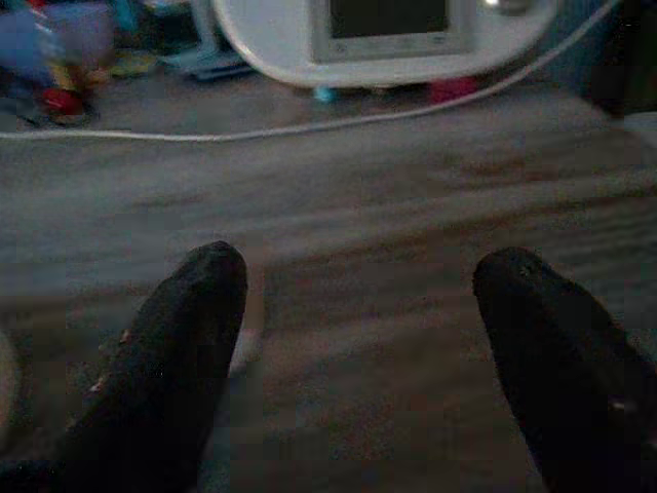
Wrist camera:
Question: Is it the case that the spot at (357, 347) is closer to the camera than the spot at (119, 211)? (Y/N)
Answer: Y

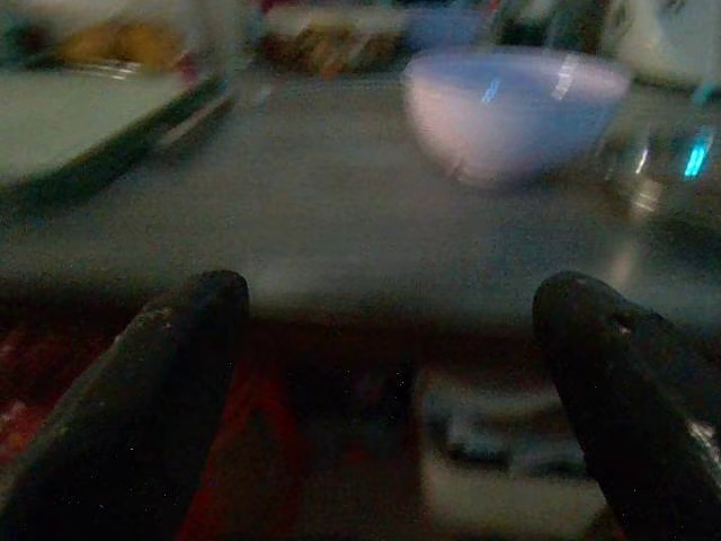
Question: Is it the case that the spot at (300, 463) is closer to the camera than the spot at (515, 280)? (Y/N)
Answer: N

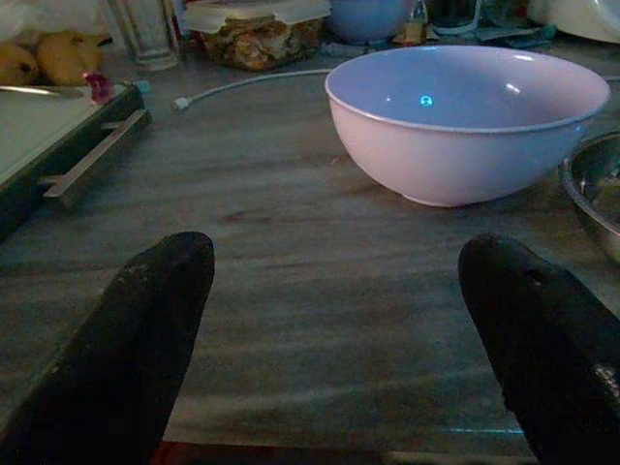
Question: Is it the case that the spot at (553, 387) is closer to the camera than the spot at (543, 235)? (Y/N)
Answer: Y

